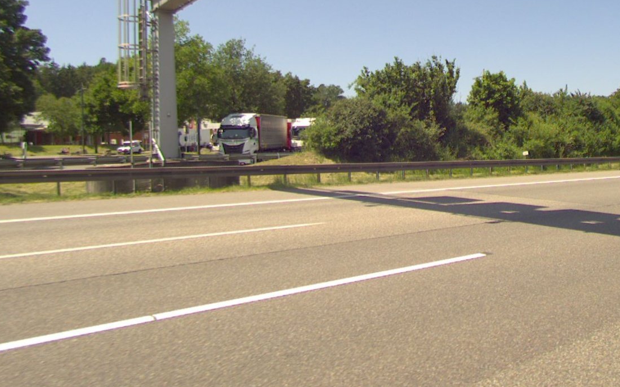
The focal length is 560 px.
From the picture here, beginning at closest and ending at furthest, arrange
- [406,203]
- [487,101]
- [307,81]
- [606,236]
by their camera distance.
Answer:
[606,236]
[406,203]
[487,101]
[307,81]

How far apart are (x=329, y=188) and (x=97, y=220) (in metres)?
8.28

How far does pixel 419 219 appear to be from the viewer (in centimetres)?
1050

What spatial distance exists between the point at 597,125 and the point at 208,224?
125 feet

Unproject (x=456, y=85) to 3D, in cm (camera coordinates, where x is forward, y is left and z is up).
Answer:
(3185, -864, 612)

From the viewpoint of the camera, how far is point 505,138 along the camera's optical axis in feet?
111

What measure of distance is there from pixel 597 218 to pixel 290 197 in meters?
7.87

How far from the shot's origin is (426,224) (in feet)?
32.2

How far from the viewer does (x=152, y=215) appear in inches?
468

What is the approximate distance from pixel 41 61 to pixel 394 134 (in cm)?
4641

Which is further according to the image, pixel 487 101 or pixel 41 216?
pixel 487 101

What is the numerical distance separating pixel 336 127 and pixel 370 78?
467cm

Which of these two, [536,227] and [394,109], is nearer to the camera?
[536,227]

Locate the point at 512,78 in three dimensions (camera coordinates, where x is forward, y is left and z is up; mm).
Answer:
(36533, -13888, 7563)

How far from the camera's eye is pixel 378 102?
1129 inches

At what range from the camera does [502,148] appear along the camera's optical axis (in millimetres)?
33361

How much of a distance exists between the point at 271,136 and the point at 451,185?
99.4 ft

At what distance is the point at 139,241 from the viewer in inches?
344

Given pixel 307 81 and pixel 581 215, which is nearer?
pixel 581 215

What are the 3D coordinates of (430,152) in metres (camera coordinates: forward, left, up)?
(29.97, -6.59, 2.14)

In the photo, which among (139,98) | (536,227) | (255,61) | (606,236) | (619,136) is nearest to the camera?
(606,236)

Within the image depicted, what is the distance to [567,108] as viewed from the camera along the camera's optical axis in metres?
39.6

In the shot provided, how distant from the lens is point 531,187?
1753 centimetres
